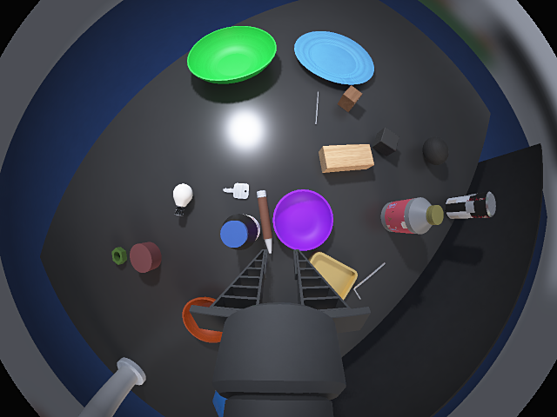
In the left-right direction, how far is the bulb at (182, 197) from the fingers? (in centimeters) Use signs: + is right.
-16.6
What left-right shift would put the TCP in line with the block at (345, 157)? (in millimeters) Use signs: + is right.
112
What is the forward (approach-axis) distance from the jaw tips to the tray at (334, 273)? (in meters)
0.109
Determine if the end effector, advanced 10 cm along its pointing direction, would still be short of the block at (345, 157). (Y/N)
Y.
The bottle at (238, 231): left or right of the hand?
left
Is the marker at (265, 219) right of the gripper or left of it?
left
